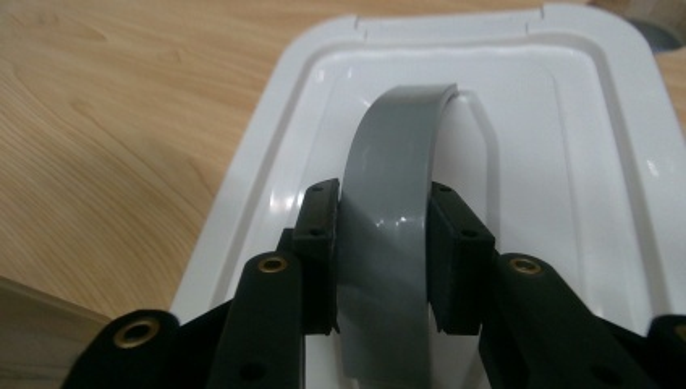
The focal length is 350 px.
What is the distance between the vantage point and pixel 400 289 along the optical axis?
0.255 feet

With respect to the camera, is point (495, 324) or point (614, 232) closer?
point (495, 324)

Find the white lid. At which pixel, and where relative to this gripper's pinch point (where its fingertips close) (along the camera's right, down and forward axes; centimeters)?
[518,122], offset (6.7, -3.7, 3.8)

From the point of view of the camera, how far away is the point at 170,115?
0.660ft

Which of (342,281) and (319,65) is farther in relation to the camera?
(319,65)

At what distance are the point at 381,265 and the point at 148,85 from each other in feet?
0.690

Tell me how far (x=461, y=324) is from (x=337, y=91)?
13.1 centimetres

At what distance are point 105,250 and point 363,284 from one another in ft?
0.462

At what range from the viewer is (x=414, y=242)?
7.8 centimetres

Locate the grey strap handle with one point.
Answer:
(392, 201)

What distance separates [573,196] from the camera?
0.131 metres

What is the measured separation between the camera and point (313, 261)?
0.247 feet

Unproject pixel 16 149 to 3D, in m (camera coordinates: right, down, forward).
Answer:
(-0.199, -0.027, 0.214)

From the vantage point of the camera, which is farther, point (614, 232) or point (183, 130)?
point (183, 130)

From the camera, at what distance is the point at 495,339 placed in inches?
2.60

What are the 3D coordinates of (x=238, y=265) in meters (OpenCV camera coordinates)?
(-0.041, 0.028, 0.137)

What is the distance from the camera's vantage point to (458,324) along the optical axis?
7.7 cm

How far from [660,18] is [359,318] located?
207 millimetres

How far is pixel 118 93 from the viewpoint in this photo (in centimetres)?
22.3
